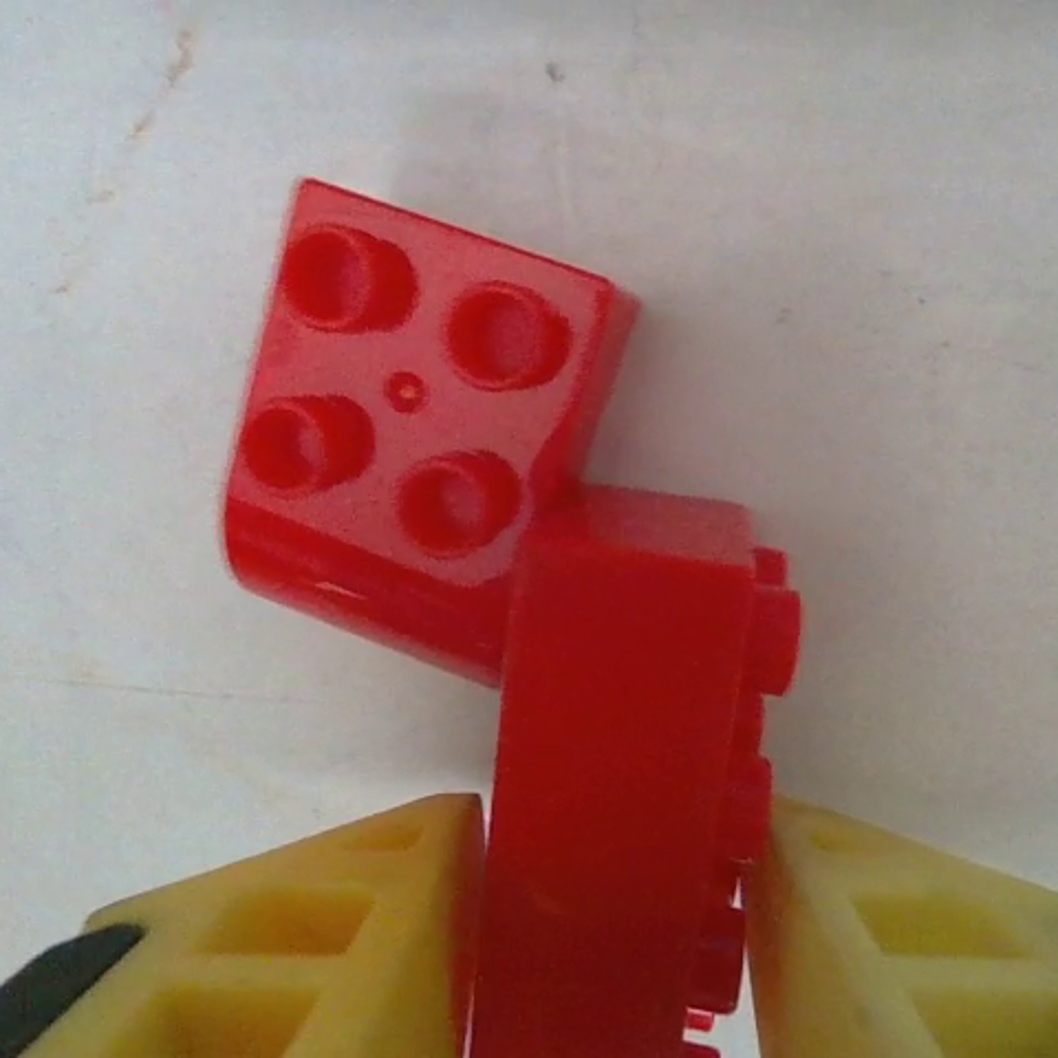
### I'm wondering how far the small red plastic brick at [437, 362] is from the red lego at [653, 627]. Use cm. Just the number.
3.1

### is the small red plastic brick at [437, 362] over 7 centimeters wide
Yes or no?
No.

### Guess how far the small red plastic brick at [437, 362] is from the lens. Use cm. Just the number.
7.9

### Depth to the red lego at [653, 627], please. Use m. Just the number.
0.069

